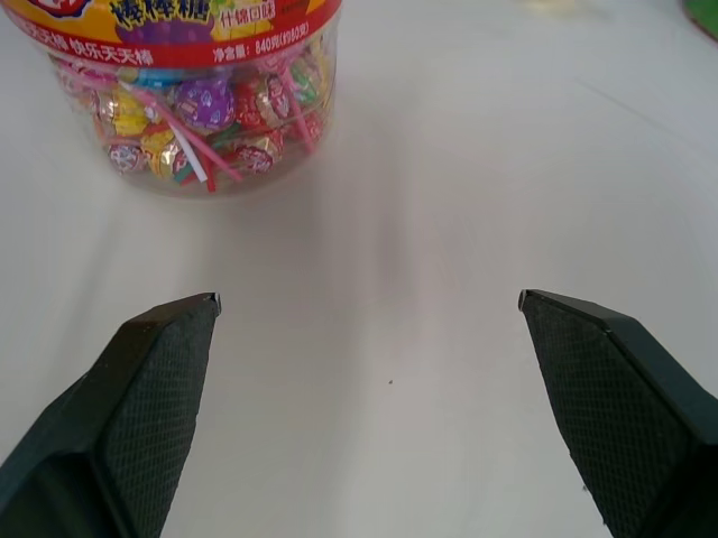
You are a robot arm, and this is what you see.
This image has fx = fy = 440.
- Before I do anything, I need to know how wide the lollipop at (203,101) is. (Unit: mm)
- ~23 mm
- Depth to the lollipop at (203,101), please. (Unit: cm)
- ~16.9 cm
